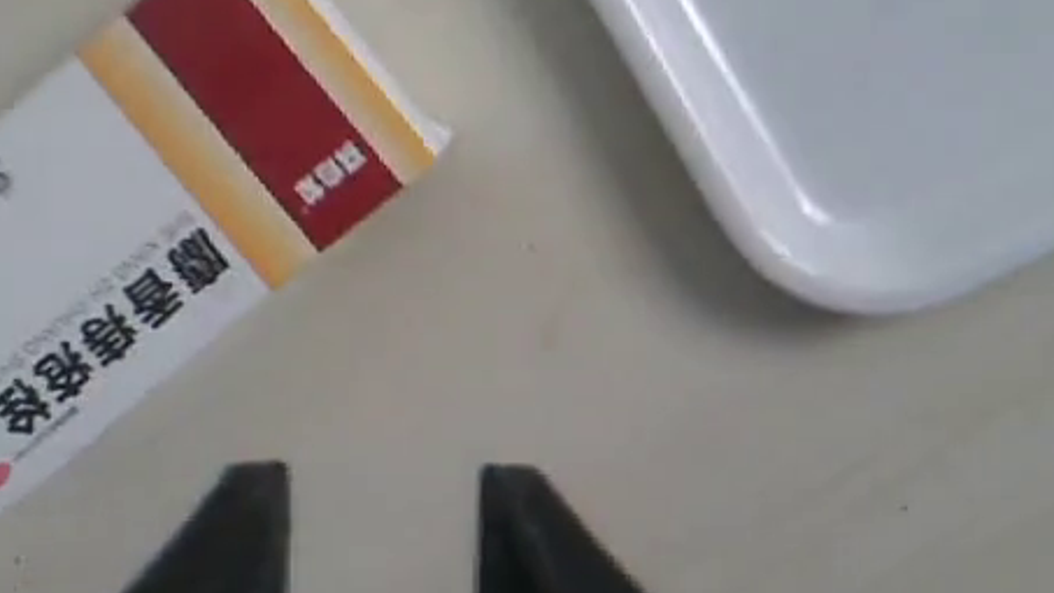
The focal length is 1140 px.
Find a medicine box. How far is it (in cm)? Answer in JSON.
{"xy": [110, 215], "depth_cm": 22.1}
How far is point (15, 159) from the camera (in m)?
0.22
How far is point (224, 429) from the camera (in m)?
0.26
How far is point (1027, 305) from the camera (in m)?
0.23
